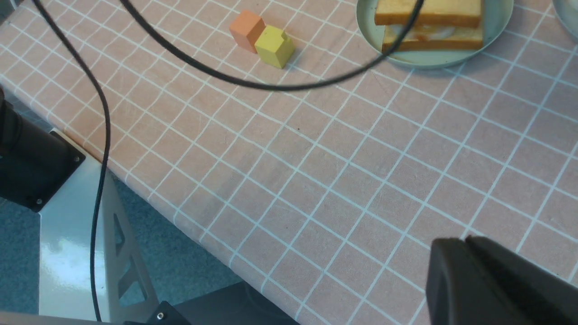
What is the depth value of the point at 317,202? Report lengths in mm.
approximately 471 millimetres
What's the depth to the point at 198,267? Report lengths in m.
approximately 1.312 metres
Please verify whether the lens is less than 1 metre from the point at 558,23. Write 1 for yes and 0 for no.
1
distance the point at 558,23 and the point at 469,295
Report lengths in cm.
approximately 53.1 centimetres
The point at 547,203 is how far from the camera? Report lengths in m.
approximately 0.413 metres
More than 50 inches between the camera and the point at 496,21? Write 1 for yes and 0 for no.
0
